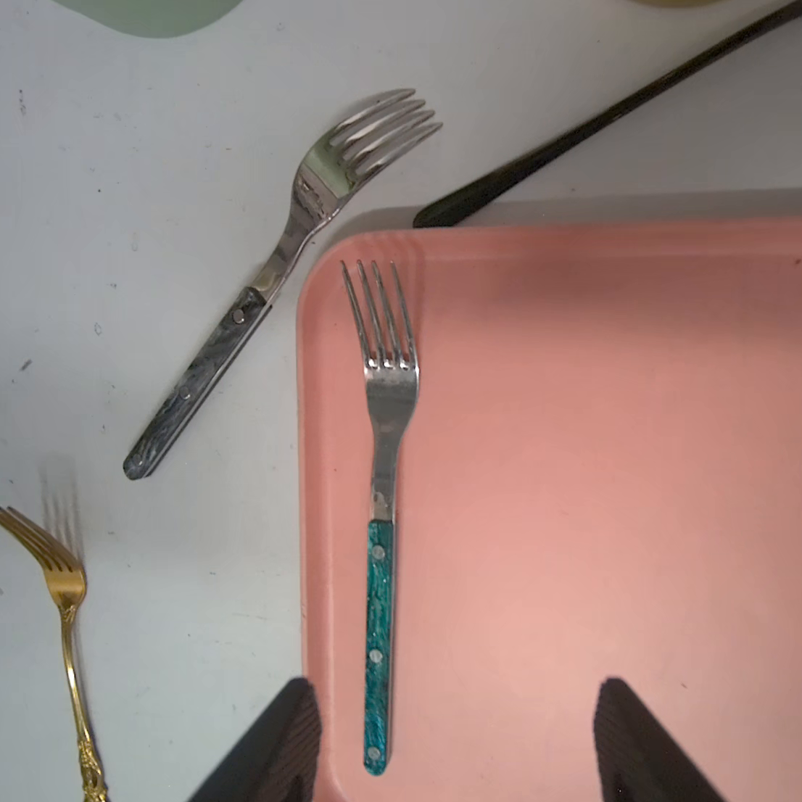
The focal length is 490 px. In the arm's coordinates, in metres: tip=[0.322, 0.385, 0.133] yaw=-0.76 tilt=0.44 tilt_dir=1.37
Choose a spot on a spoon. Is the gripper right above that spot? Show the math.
Spoon: at (474, 197)
Going straight down, the gripper lands at: (522, 529)
Offset right in the picture ≈ -0.020 m
Offset up in the picture ≈ 0.126 m
Picture right, in the arm's axes = (cos(yaw), sin(yaw)) = (cos(-0.76), sin(-0.76)) = (0.725, -0.689)
Picture up, in the arm's axes = (-sin(yaw), cos(yaw)) = (0.689, 0.725)
Move = offset right * picture right + offset up * picture up = -0.020 * (0.725, -0.689) + 0.126 * (0.689, 0.725) = (0.072, 0.105) m
Goal = tip + move = (0.322, 0.385) + (0.072, 0.105) = (0.394, 0.490) m
Distance to move = sqrt(0.072^2 + 0.105^2) = 0.127 m
Lined up (within 0.02 m)? 0.127 >= 0.02, so no
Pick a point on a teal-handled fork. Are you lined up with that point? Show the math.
Teal-handled fork: at (387, 345)
Going straight down, the gripper lands at: (522, 529)
Offset right in the picture ≈ -0.057 m
Offset up in the picture ≈ 0.071 m
Picture right, in the arm's axes = (cos(yaw), sin(yaw)) = (cos(-0.76), sin(-0.76)) = (0.725, -0.689)
Picture up, in the arm's axes = (-sin(yaw), cos(yaw)) = (0.689, 0.725)
Move = offset right * picture right + offset up * picture up = -0.057 * (0.725, -0.689) + 0.071 * (0.689, 0.725) = (0.008, 0.091) m
Goal = tip + move = (0.322, 0.385) + (0.008, 0.091) = (0.330, 0.476) m
Distance to move = sqrt(0.008^2 + 0.091^2) = 0.091 m
Lined up (within 0.02 m)? 0.091 >= 0.02, so no
